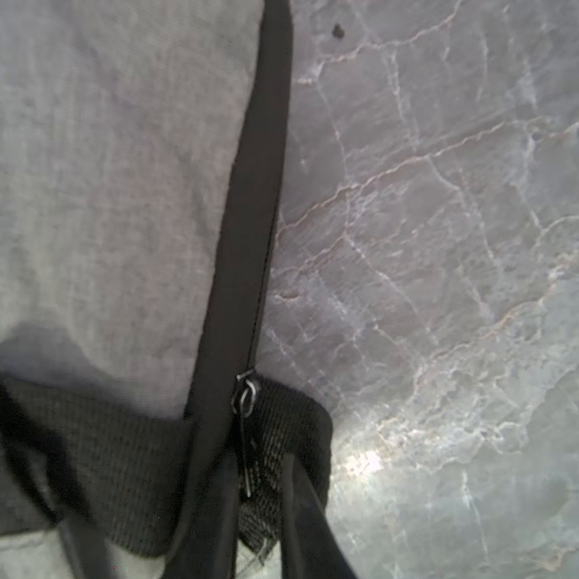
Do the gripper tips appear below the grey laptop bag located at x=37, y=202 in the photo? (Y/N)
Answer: Y
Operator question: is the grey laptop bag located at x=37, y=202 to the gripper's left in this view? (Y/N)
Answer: Y
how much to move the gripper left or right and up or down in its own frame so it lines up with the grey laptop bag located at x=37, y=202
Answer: Left: 1.9 inches, up: 2.8 inches
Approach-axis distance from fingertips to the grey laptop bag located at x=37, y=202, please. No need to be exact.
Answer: About 1 centimetre
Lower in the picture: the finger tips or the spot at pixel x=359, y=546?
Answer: The spot at pixel x=359, y=546
